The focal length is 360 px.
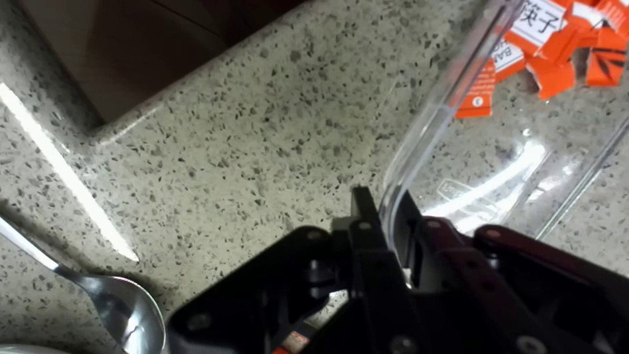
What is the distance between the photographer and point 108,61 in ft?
1.017

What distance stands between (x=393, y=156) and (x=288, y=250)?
4.31 inches

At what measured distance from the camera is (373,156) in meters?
0.202

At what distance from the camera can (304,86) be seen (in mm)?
194

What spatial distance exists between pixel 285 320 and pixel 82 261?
0.568 feet

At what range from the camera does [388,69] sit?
191 mm

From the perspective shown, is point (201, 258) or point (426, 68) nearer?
point (426, 68)

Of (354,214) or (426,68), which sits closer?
(354,214)

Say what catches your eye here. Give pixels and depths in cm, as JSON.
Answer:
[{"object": "spoon", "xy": [127, 309], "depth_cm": 20.9}]

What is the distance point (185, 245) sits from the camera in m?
0.216

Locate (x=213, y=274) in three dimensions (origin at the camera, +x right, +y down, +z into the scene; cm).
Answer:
(-6.3, 5.9, 22.0)

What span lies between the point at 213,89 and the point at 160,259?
0.107m

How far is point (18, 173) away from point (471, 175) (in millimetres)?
258

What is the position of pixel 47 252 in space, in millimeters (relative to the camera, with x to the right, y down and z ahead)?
(-161, 45, 216)

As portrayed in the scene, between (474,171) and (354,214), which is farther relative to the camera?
(474,171)

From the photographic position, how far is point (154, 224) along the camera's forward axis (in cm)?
21.3

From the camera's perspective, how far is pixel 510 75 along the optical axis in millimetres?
190

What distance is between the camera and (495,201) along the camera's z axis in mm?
206
